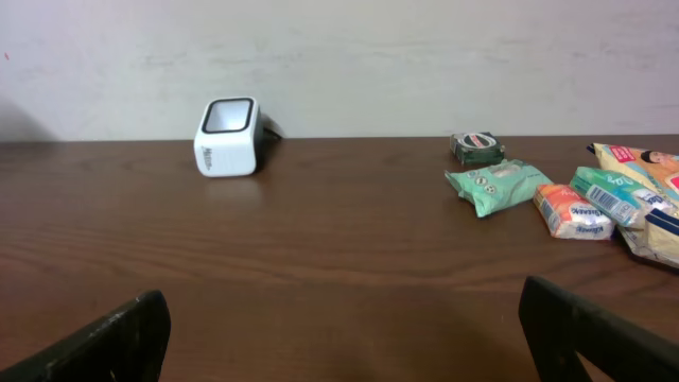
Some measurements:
Operator: Grasp planning: width of the small orange packet located at (574,210) (inches)? Number only.
Robot: 1.9
Operator: What distance separates the small orange packet located at (574,210) from the teal packet located at (495,185) (inches)? Number only.
Robot: 3.2
Operator: Along the viewing direction, how far away is the dark green tin located at (474,148) (inches)? Number only.
Robot: 19.7
